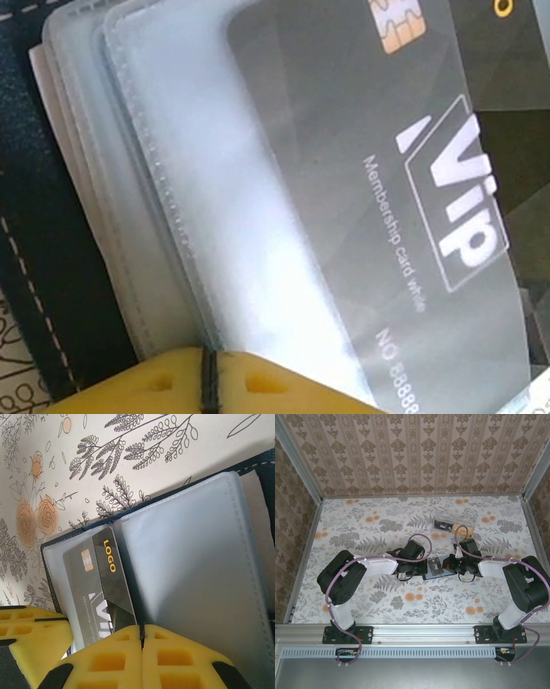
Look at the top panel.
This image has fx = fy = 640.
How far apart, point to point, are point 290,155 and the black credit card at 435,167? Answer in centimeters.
2.7 centimeters
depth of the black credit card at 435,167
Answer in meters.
0.104 meters
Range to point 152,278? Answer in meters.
0.084 meters
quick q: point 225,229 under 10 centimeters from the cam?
yep
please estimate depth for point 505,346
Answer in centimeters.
12.2 centimeters
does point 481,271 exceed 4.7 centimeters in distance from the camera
yep
